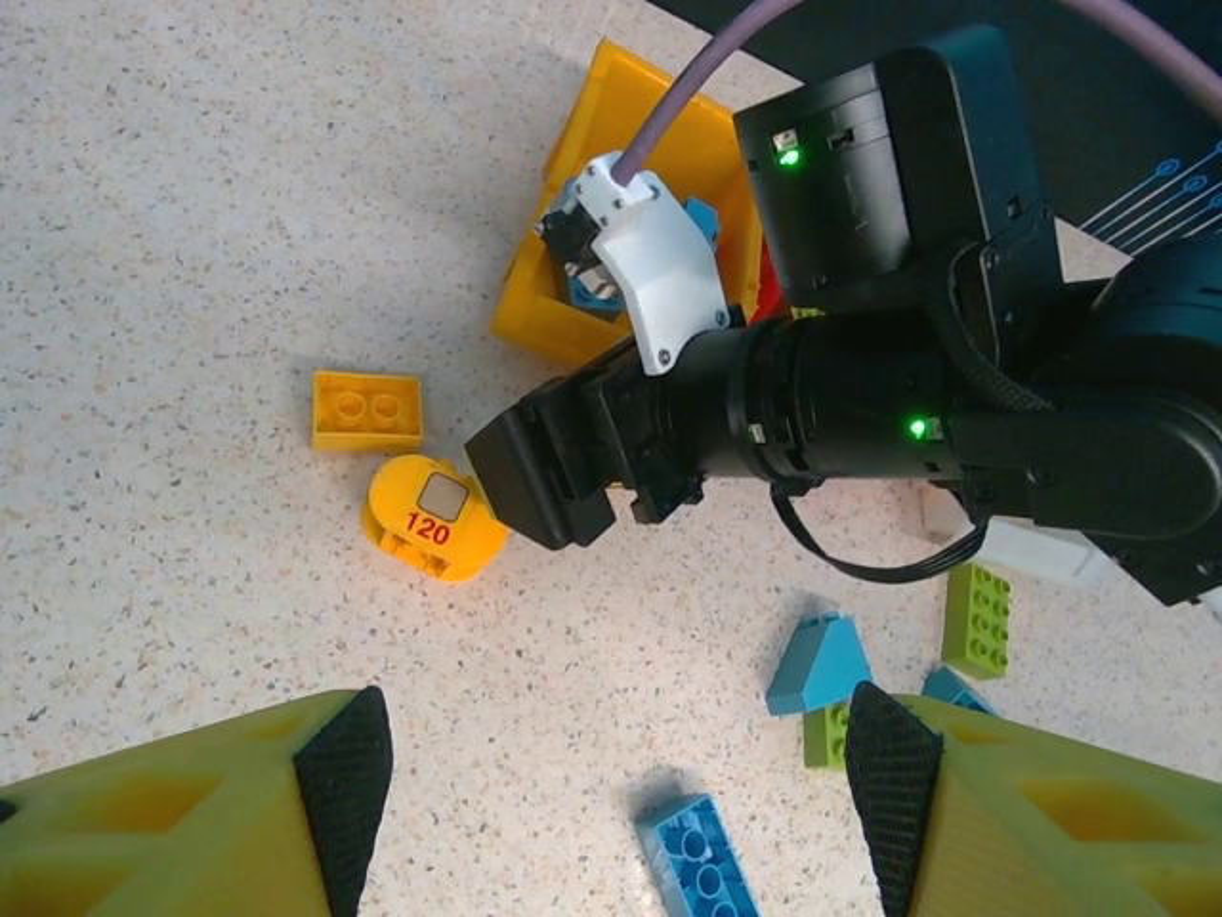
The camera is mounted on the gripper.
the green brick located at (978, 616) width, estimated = 3.9 cm
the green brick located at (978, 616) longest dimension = 6.8 cm
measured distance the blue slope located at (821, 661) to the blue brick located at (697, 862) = 11.4 cm
